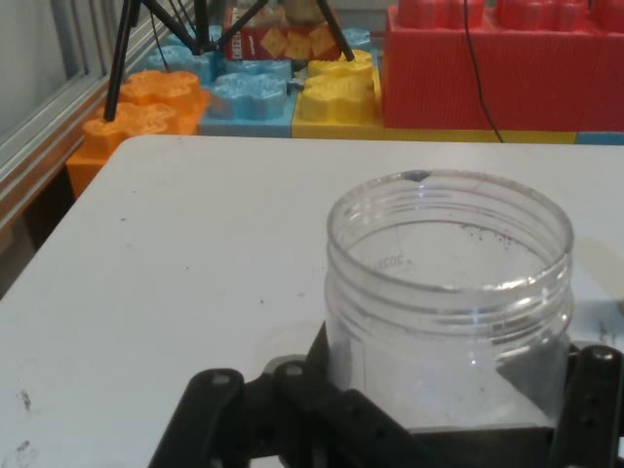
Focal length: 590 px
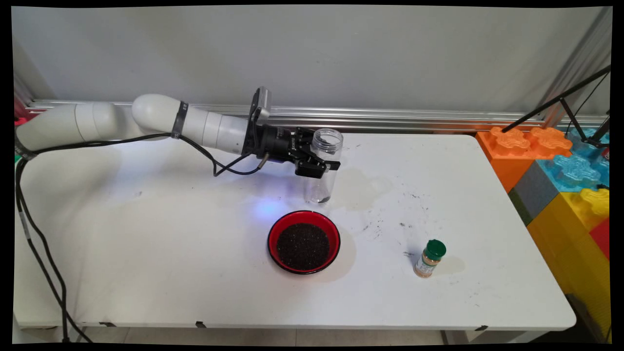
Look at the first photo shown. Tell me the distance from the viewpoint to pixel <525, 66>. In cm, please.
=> Estimated at 85.2 cm.
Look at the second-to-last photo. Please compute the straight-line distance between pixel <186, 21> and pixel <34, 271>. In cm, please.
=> Around 87.2 cm, point to point.
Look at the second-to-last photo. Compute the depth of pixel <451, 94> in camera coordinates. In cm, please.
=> About 87.7 cm from the camera.
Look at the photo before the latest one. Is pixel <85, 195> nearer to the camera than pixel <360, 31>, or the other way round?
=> Pixel <85, 195>, it seems.
